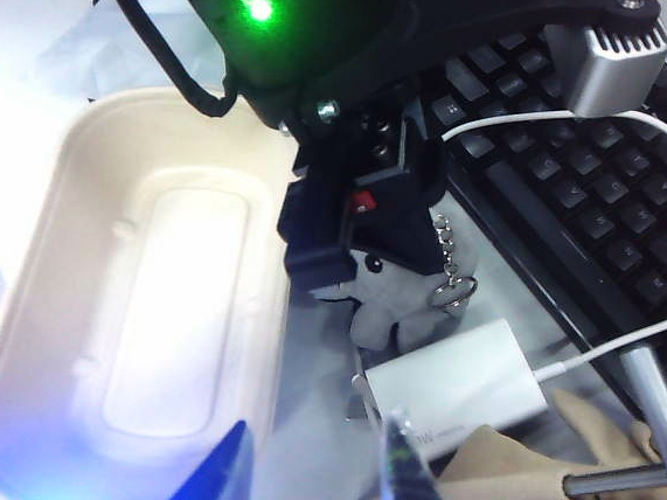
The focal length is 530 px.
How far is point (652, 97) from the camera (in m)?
0.29
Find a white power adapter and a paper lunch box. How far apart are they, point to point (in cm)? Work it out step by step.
White power adapter: at (453, 389), depth ≈ 22.3 cm
Paper lunch box: at (69, 325), depth ≈ 24.6 cm
Gap across the image ≈ 17.5 cm
Depth gap = 24.6 − 22.3 = 2.3 cm
Total distance = √(gap across the image² + depth gap²) = √(17.5² + 2.3²) = 17.7 cm
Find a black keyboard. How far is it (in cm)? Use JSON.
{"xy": [593, 209], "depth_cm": 26.3}
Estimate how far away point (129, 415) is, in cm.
24.1
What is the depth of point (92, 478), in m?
0.22
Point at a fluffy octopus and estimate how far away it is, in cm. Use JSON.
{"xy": [398, 296], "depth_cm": 23.5}
